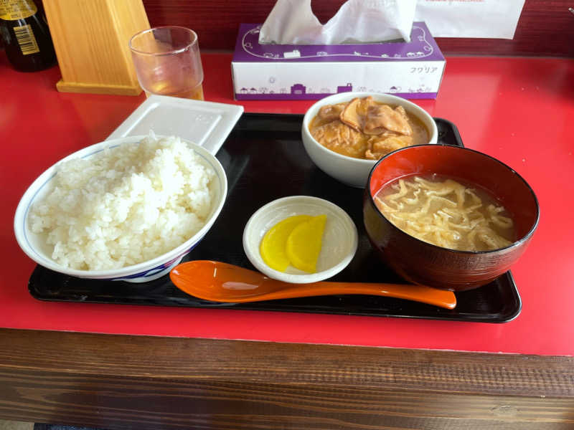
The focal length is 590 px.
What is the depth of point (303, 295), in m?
0.418
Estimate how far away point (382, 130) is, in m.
0.508
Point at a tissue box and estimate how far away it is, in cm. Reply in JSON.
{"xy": [336, 68], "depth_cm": 60.1}
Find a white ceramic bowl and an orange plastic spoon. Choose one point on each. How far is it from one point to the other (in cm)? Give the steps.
White ceramic bowl: at (128, 271), depth: about 39.7 cm
Orange plastic spoon: at (270, 288), depth: about 42.7 cm
Gap in the image plane: about 9.6 cm
Depth gap = 42.7 - 39.7 = 3.0 cm
Straight-line distance = sqrt(gap in the image plane^2 + depth gap^2) = sqrt(9.6^2 + 3.0^2) = 10.1 cm
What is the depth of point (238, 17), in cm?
69.1
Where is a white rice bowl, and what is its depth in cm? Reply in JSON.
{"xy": [122, 208], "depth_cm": 43.0}
